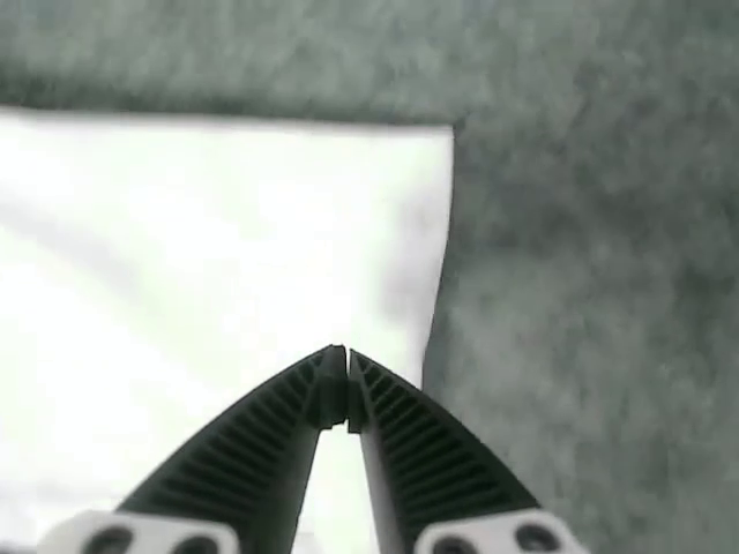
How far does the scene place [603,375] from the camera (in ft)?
0.575

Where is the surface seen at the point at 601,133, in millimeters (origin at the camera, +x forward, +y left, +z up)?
(148, -62, 41)

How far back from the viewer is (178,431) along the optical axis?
186 millimetres

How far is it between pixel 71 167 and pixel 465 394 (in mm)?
142

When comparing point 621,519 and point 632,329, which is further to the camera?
point 621,519

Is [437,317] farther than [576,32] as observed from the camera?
Yes

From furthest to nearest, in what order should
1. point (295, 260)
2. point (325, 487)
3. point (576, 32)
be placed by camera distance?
point (325, 487)
point (295, 260)
point (576, 32)

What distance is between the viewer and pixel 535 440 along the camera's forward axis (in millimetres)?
186

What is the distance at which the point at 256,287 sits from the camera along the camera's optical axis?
0.165 metres

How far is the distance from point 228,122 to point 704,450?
0.194m

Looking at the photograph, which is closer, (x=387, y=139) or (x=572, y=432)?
(x=387, y=139)

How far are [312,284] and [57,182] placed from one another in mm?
80

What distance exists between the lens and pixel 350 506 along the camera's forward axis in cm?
19.5

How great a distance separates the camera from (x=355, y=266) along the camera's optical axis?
16.3cm

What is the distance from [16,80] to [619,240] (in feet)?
0.588

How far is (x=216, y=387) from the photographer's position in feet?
0.587

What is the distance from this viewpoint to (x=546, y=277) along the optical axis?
0.537 ft

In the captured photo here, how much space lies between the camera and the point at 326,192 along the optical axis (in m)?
0.155

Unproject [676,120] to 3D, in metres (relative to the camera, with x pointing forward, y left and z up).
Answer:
(0.147, -0.083, 0.044)

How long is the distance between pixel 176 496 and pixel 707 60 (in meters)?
0.164

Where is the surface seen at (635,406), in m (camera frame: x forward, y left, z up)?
(0.179, -0.087, -0.044)

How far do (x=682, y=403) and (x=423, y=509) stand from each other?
0.448 feet

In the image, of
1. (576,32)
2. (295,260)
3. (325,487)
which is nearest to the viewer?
(576,32)
